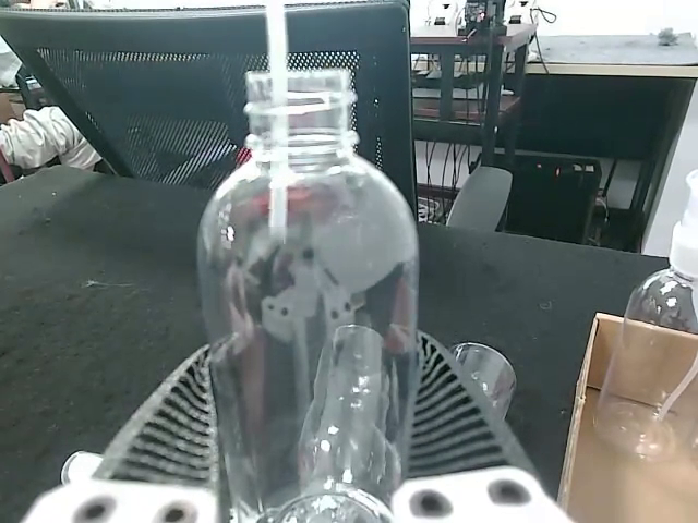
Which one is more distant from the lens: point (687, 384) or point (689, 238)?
point (687, 384)
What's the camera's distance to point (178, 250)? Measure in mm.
560 millimeters
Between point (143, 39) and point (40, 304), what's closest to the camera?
point (40, 304)
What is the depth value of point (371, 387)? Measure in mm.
130 millimeters
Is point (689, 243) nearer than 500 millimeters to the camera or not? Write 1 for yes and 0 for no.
1
